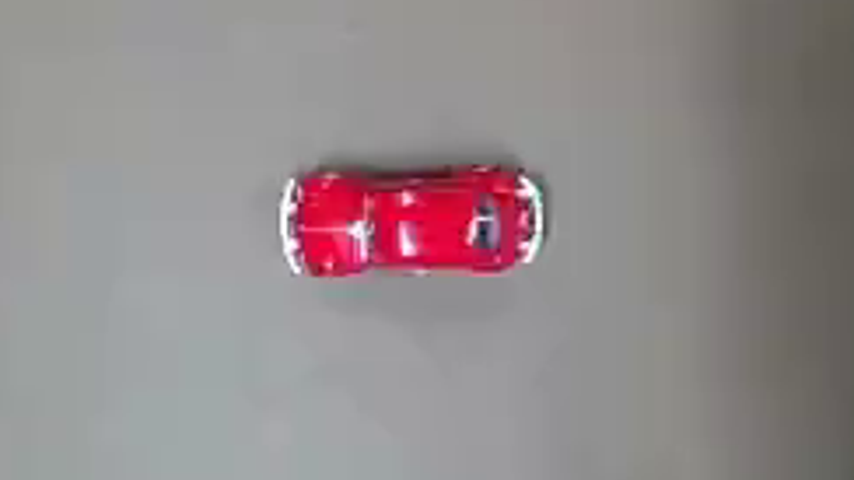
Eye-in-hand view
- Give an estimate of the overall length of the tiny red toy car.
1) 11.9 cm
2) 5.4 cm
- 1) 11.9 cm
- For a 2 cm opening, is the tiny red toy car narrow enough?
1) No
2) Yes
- 1) No
